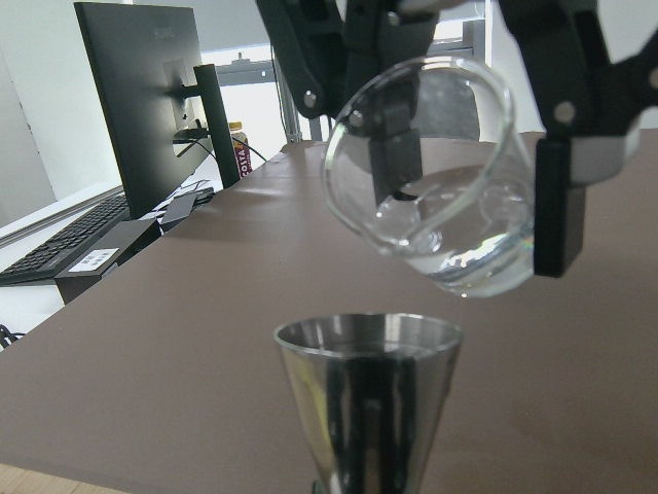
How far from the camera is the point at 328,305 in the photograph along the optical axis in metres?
0.532

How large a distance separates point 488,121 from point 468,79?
0.037 feet

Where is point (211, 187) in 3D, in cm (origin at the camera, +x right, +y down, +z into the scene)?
(-29.6, -15.5, 119.8)

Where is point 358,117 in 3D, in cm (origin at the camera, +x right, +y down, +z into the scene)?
(0.8, -3.8, 13.6)

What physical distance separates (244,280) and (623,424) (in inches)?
16.71

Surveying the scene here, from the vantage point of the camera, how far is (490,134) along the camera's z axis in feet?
0.382

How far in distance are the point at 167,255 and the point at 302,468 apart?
446 mm

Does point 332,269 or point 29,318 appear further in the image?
point 29,318

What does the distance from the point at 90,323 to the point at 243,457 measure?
0.982ft

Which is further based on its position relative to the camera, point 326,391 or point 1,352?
point 1,352

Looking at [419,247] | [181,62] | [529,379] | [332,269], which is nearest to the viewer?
[419,247]

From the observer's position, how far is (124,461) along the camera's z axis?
1.196 feet

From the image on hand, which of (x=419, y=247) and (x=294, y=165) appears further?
(x=294, y=165)

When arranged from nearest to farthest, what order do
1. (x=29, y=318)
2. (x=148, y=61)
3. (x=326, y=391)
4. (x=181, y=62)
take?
(x=326, y=391)
(x=29, y=318)
(x=148, y=61)
(x=181, y=62)

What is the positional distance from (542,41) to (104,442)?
412mm

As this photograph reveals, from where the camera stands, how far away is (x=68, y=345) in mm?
517

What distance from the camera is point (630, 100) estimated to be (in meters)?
0.102

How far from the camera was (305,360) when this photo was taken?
16.4 cm

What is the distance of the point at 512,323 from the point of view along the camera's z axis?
46.3 centimetres

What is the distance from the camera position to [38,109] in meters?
1.930

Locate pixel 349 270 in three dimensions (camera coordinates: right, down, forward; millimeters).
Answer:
(24, 25, 598)

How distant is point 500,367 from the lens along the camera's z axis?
40.9 cm

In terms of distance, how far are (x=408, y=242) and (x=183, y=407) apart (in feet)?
1.139
